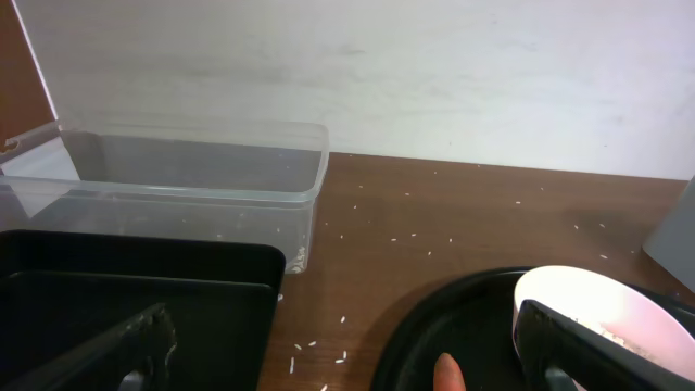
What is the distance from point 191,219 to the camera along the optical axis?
308 mm

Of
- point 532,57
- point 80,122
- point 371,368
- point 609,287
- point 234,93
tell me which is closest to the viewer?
point 371,368

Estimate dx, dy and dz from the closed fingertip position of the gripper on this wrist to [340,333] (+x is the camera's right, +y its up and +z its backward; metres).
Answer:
(-0.006, -0.081, -0.199)

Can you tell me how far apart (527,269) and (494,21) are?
37.0cm

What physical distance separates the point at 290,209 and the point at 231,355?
0.399 ft

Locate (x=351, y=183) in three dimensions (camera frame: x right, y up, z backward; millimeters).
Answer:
(4, 20, -530)

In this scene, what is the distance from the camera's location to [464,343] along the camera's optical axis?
0.290m

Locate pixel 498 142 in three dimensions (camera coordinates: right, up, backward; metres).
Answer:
(0.260, 0.092, -0.606)

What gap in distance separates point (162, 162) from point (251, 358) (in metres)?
0.312

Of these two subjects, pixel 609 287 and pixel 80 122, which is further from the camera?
pixel 80 122

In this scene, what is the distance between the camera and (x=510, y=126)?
1.938 ft

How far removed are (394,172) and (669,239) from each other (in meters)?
0.350

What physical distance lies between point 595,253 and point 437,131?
295 millimetres

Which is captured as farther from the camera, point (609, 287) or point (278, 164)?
point (278, 164)

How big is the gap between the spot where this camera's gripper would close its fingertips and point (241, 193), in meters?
0.218

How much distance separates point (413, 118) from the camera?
59.4 cm

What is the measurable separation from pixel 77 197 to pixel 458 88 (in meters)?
0.518

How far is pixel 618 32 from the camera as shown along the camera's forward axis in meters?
0.513

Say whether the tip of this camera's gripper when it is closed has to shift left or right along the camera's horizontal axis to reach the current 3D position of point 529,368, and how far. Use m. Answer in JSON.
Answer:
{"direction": "right", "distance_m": 0.047}

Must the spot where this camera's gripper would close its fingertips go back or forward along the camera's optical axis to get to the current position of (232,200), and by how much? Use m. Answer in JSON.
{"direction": "forward", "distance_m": 0.196}

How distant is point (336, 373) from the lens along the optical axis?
26.3 centimetres

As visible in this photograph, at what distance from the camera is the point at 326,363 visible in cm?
27.0

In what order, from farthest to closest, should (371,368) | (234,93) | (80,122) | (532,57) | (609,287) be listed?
(234,93) → (532,57) → (80,122) → (609,287) → (371,368)

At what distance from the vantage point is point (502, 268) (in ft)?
1.154

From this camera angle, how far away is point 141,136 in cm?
45.2

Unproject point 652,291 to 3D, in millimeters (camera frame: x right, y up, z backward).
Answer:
(315, -99, -362)

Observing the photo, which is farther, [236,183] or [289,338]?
[236,183]
